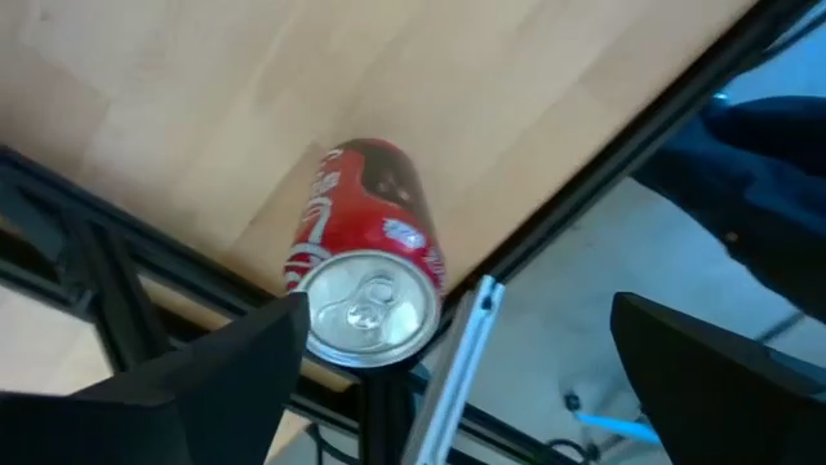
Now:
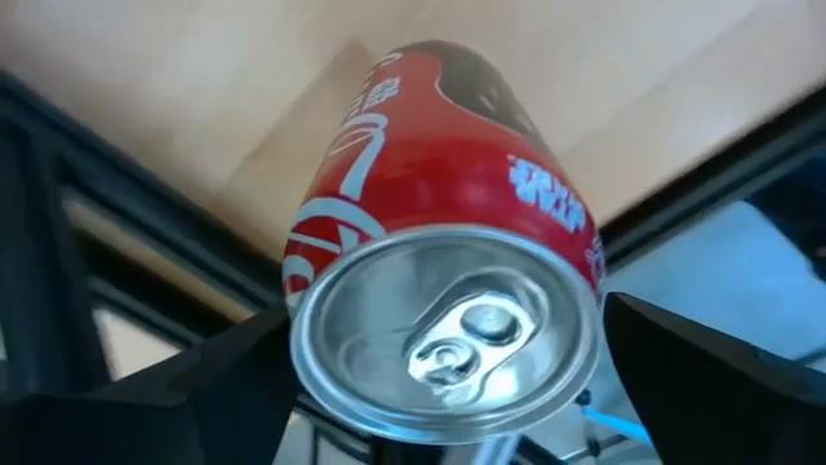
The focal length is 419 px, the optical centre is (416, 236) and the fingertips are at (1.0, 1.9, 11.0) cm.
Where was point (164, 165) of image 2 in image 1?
[191, 237]
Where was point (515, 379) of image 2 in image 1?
[401, 326]
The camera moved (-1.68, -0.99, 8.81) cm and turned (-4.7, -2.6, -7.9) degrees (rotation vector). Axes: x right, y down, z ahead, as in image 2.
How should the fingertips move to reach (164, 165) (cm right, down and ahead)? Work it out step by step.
Same point in image 1: (191, 237)
Lens distortion: small
Corrected for the turn = (191, 237) rotated by (4.7, 2.6, 7.9) degrees = (218, 174)
Parallax in x = 218 - 164 = 54 px
Pixels from centre = 218 - 416 = -198 px
Depth = (focal length × move right - pixels from centre × move ahead) / parallax = (419 × (-1.68) - (-198) × 8.81) / 54 = (-703.92 - (-1744.38)) / 54 = 1040.46 / 54 = 19.3 cm
Right of the camera = (x - centre x) × depth / focal length = (164 - 416) × 19.3 / 419 = -11.6 cm
Down from the camera = (y - centre y) × depth / focal length = (165 - 236) × 19.3 / 419 = -3.3 cm
Offset = (right, down, depth) - fingertips = (-11.6, -3.3, 19.3) - (1.0, 1.9, 11.0) = (-12.6, -5.2, 8.3) cm
If I closed now, would that point be between the fingertips? no
